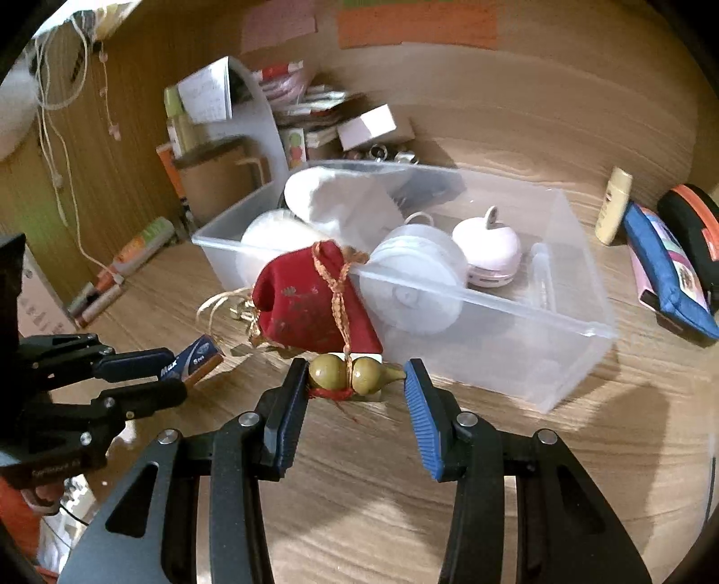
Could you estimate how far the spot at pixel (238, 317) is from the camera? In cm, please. 21.5 cm.
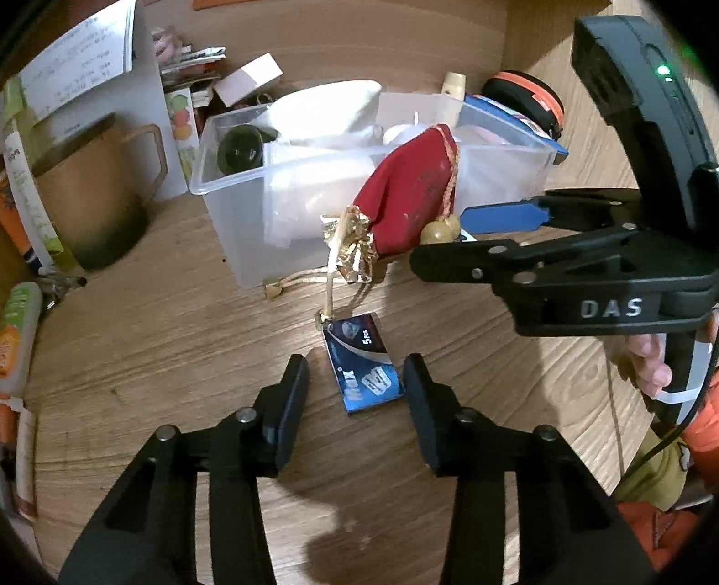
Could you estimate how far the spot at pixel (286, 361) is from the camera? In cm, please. 13.1 cm.
